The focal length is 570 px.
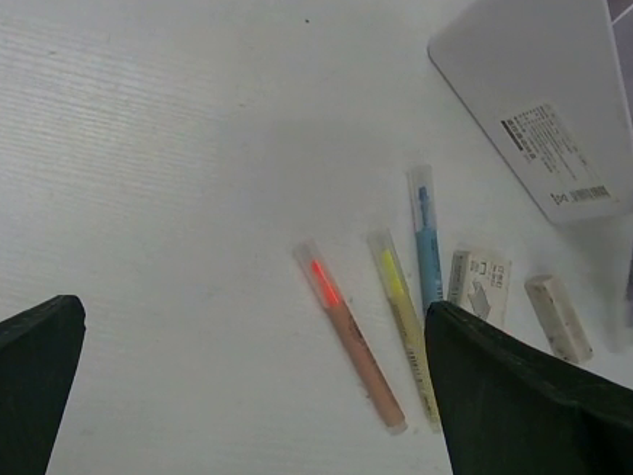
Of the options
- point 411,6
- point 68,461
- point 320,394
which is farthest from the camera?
point 411,6

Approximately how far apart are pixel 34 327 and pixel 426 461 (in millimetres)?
264

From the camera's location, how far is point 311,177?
12.65 inches

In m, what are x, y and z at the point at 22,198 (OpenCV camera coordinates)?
(-0.146, -0.020, 0.272)

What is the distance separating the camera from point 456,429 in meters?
0.126

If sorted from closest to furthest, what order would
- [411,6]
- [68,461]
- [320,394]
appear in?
[68,461] < [320,394] < [411,6]

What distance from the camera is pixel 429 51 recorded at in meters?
0.352

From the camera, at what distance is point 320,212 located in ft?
1.051

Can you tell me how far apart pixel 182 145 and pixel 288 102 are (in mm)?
66

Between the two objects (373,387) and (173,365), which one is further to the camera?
(373,387)

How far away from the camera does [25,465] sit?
0.367 ft

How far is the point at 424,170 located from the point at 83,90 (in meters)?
0.197

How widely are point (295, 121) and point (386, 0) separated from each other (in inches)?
3.92

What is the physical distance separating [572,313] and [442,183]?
0.354ft

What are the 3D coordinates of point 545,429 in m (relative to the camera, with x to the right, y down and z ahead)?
(0.034, 0.029, 0.087)

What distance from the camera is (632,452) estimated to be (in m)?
0.067

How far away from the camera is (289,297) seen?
0.309 m

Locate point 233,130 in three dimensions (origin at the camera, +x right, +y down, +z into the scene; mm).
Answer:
(-46, -59, 310)

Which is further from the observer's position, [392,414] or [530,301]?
[530,301]

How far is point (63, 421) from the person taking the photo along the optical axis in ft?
0.872

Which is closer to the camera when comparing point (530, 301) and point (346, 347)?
point (346, 347)

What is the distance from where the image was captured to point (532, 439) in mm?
91

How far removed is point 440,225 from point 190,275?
150mm
